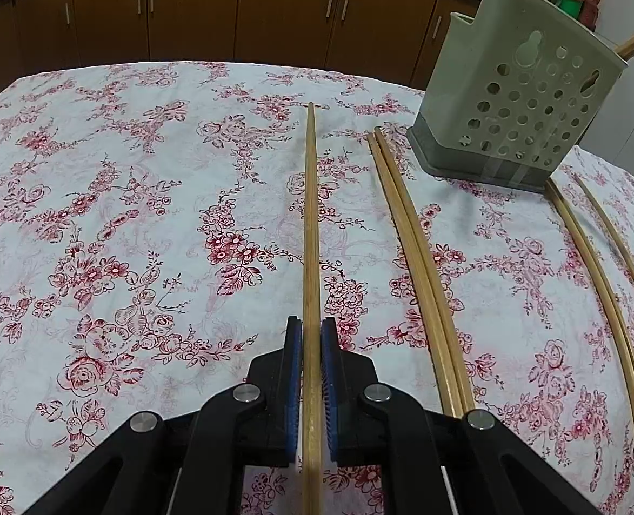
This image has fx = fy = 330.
The depth of the point at [178, 292] is 5.2 in.
Measured in 3D, the distance from the point at [311, 92] to the point at [493, 188] is 6.7 in.
The point at [567, 172] appears at a camera distance of 11.3 in.
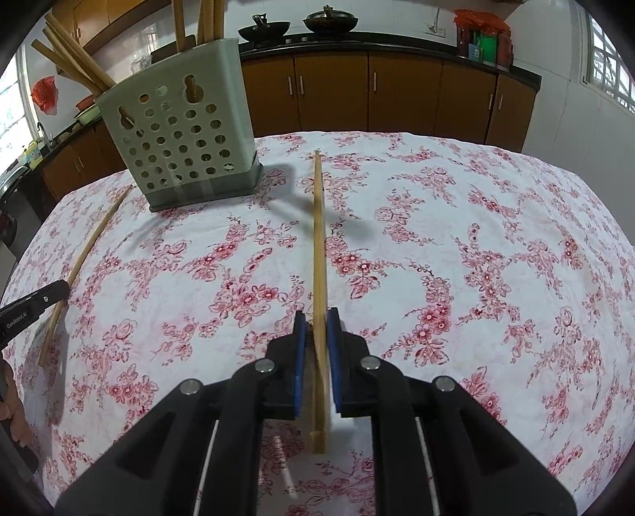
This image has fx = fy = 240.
The depth of the point at [155, 160] is 7.0 in.
Measured in 3D, the distance from the point at [249, 146] to the point at [391, 121] is 50.7 in.
The point at [240, 379] appears at a camera distance of 2.7 in.
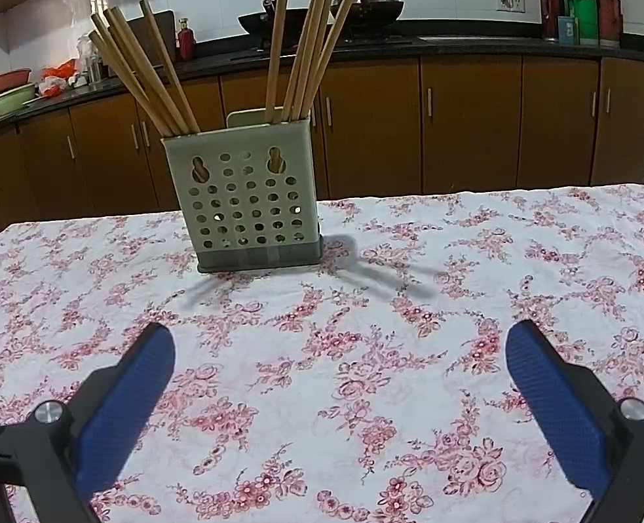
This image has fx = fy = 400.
The depth of the point at [348, 111] is 56.4 in.
Measured in 3D, the distance from the point at [437, 455] to the point at [549, 274] is 8.7 in.
The point at [549, 274] appears at a camera distance of 13.4 in.
